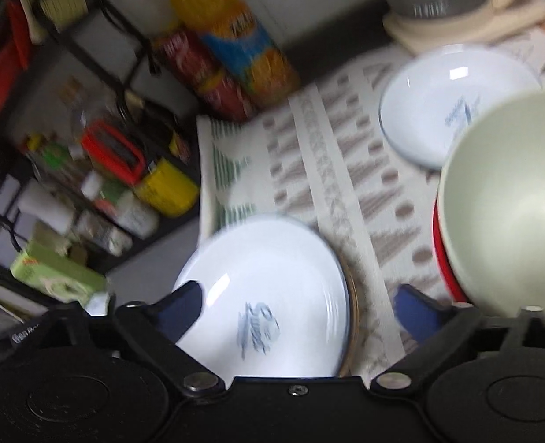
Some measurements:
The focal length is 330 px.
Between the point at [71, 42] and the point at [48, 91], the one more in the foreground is the point at [71, 42].
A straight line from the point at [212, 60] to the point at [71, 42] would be 8 in long.
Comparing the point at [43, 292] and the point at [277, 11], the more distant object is the point at [43, 292].
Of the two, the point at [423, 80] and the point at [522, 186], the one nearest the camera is the point at [522, 186].
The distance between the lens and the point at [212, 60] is 17 in.
